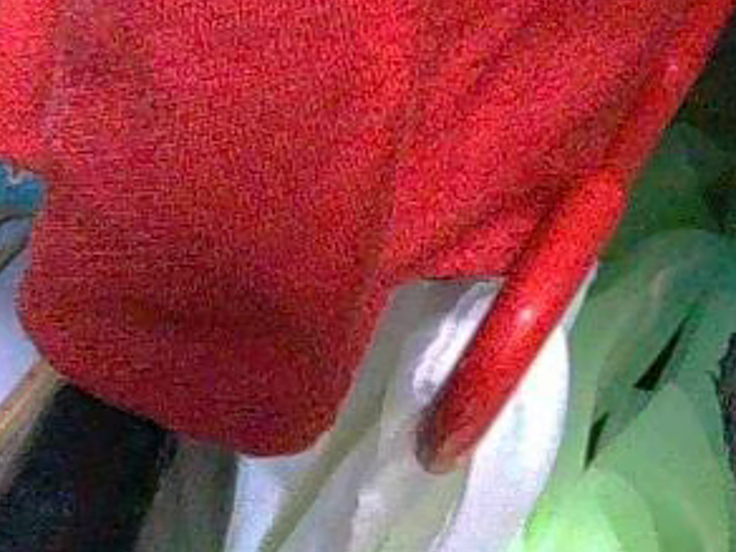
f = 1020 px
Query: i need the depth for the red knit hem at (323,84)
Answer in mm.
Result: Roughly 63 millimeters.
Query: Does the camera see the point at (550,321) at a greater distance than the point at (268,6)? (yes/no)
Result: Yes.
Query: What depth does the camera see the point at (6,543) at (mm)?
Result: Roughly 63 millimeters.
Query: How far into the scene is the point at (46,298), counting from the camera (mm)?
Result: Roughly 68 millimeters.
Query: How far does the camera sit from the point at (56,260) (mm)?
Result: Roughly 66 millimeters.
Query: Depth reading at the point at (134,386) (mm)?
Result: Roughly 71 millimeters.
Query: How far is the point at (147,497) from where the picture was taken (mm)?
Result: Roughly 66 millimeters.
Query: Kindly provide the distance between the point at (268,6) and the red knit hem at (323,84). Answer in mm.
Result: Roughly 6 millimeters.
